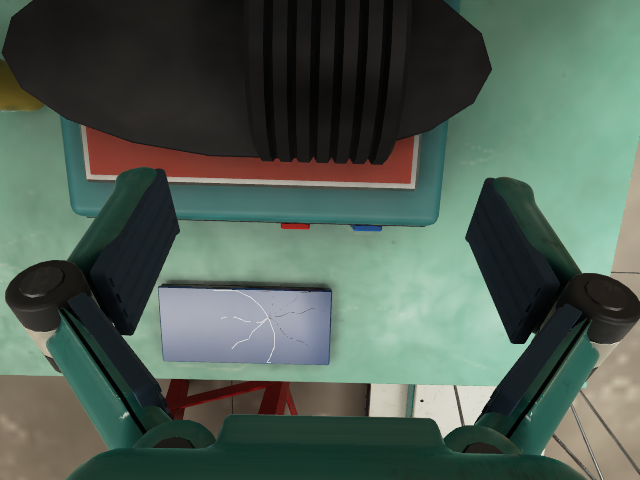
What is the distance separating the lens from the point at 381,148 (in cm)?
20.7

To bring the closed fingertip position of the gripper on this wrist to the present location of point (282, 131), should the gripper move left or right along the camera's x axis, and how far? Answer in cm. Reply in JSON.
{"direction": "left", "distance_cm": 1.9}

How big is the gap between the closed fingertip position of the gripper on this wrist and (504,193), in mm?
54

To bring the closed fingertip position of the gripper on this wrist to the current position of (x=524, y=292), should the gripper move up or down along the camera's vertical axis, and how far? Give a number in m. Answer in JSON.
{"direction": "down", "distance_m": 0.025}

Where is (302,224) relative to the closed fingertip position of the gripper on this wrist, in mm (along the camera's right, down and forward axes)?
(-13, 1, 153)

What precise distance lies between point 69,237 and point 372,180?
0.886 feet

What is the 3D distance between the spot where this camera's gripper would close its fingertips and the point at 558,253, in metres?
0.067

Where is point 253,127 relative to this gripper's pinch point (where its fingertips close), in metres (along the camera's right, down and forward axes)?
(-0.032, -0.040, 0.060)

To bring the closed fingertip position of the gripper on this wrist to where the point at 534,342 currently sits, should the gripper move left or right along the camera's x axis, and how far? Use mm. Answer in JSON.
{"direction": "right", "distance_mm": 42}

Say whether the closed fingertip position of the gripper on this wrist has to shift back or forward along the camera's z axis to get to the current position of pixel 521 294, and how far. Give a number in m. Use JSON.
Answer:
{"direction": "back", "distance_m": 0.031}

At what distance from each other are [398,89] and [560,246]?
0.349ft

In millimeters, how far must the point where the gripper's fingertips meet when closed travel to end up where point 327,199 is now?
132

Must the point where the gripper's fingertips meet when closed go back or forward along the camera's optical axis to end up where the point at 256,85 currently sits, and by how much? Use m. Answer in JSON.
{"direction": "forward", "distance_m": 0.047}

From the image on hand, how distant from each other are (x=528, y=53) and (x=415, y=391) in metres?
0.913

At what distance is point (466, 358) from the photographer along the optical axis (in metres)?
0.390

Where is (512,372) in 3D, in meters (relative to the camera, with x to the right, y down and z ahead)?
(0.036, 0.025, 0.079)

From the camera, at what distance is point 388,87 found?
0.602 ft

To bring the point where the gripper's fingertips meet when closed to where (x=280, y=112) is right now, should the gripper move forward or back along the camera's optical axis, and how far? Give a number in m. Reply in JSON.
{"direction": "forward", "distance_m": 0.055}

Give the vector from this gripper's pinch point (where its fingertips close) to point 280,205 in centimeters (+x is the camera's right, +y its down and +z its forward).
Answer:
(-2.7, -1.0, 13.2)

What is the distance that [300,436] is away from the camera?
2.35 inches
